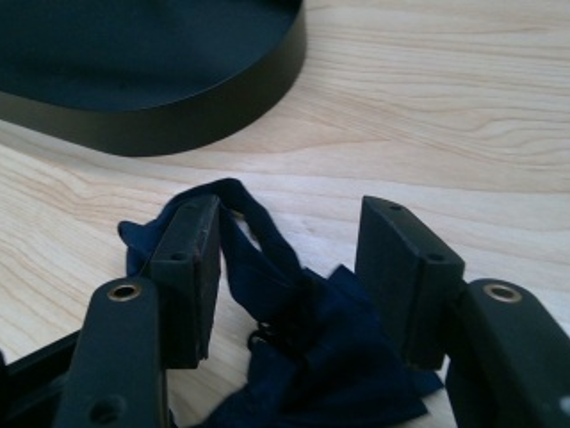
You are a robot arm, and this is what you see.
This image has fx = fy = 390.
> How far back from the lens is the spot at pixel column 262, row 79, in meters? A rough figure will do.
Roughly 0.17 m
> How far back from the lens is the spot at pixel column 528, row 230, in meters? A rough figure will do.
Roughly 0.14 m
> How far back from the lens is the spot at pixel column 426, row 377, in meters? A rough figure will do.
Roughly 0.10 m
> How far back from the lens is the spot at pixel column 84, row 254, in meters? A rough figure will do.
Roughly 0.16 m
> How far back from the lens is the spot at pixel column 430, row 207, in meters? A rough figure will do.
Roughly 0.15 m
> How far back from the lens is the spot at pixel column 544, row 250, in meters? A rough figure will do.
Roughly 0.14 m
